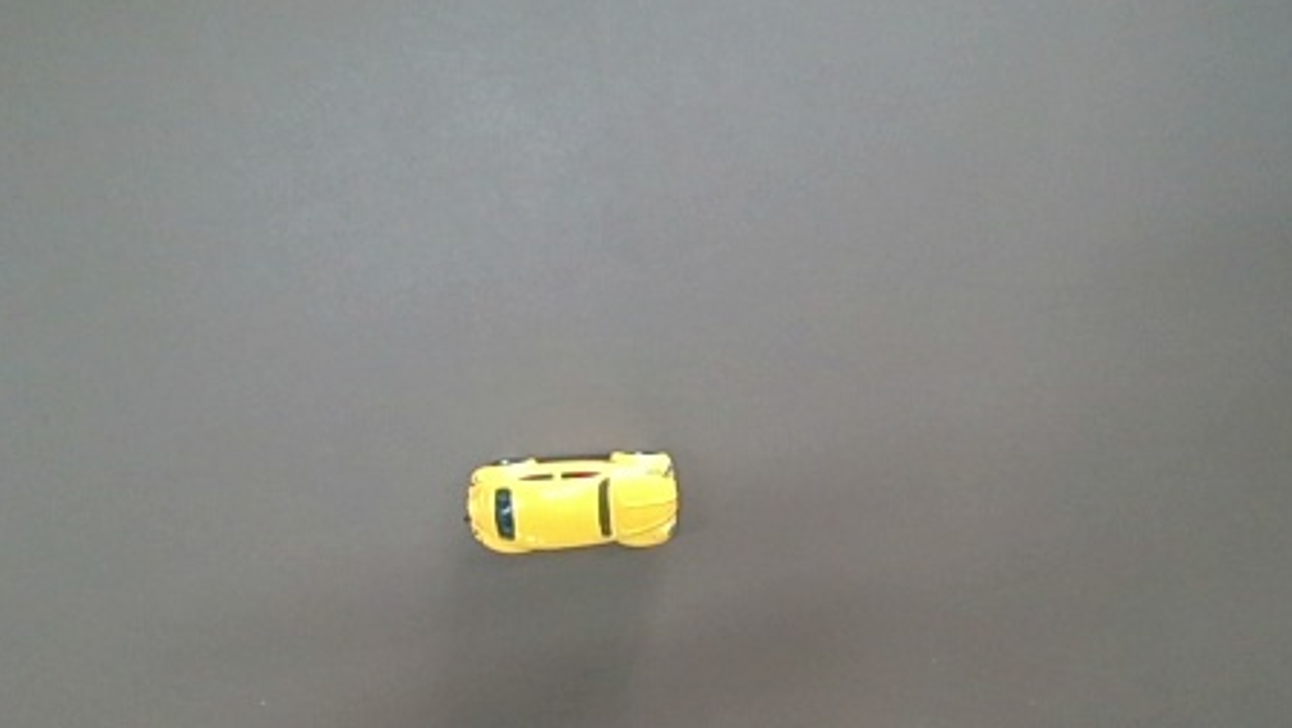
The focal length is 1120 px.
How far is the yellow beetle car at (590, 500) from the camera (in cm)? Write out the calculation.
Physical size: about 10.5 cm
Edges: (467, 506), (676, 497)
Size in the image = sqrt((676 - 467)^2 + (506 - 497)^2) = 209 px
Depth = focal length * physical size / size in the image = 1120 * 10.5 / 209 = 56.3 cm
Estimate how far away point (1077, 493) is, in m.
0.58
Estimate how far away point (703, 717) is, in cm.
60.1
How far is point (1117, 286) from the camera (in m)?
0.57
